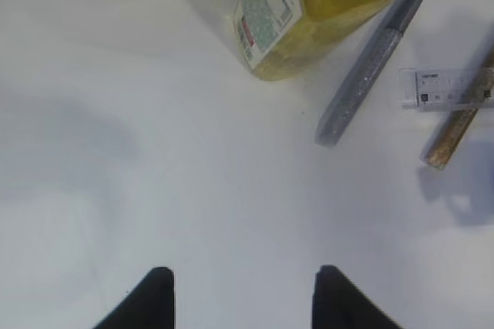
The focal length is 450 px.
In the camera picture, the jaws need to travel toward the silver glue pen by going up.
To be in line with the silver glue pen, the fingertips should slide 9.5 centimeters right.
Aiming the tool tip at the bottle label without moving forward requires 1.3 centimeters right and 7.0 centimeters up.
